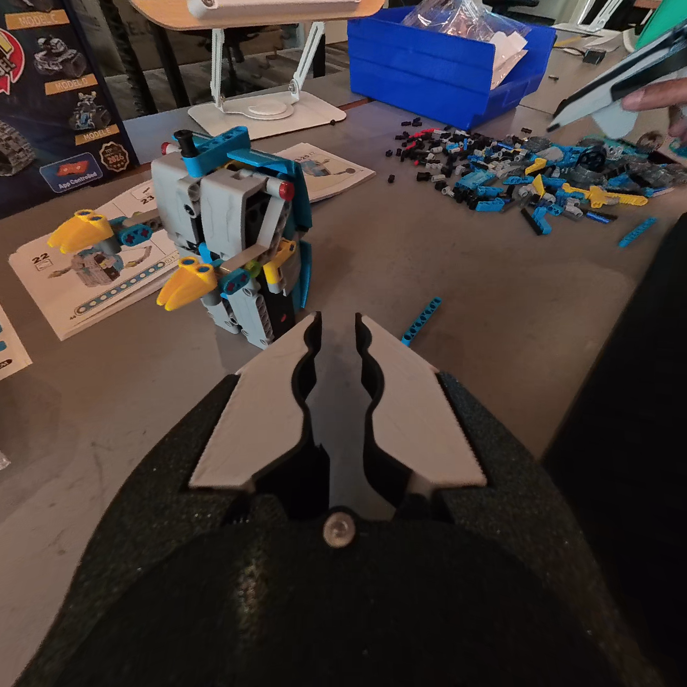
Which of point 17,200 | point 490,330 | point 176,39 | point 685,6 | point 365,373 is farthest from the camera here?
point 176,39

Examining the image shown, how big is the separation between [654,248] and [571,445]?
28.4cm

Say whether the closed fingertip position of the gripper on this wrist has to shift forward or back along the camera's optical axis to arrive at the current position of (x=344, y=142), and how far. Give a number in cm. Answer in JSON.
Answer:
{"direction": "forward", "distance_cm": 27.5}

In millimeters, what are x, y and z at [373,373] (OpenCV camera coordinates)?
(11, 11, 104)

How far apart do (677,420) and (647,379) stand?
0.03m

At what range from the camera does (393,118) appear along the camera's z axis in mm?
494

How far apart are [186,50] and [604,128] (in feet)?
11.26

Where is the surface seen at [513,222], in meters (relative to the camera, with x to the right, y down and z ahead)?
(0.190, -0.136, 0.322)

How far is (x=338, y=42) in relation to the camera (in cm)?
325.0

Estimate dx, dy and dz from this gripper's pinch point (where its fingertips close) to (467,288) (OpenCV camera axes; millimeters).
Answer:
(111, -34, 104)

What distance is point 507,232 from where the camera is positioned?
310 millimetres

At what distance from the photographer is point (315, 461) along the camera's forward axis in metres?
0.17

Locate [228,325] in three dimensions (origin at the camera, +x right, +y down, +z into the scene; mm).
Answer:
(-85, -13, 212)

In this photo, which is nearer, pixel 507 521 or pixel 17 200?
pixel 507 521

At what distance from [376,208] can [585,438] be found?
0.28 metres

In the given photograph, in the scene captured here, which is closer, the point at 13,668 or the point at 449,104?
the point at 13,668

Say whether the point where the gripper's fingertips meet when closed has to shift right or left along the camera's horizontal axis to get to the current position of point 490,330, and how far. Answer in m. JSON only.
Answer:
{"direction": "right", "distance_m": 0.117}

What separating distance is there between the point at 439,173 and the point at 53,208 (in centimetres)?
44.7

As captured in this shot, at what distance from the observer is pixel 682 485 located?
0.484 ft

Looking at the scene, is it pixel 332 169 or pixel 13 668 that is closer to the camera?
pixel 13 668

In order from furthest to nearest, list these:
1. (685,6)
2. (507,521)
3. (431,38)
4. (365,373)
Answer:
(685,6), (431,38), (365,373), (507,521)

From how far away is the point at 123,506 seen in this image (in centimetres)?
5.9

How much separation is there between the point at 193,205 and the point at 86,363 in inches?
5.88

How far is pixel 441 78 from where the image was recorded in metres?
0.45

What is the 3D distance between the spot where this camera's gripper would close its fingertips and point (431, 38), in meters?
0.53

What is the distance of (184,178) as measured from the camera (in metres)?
0.13

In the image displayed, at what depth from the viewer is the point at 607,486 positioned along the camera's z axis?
0.481 ft
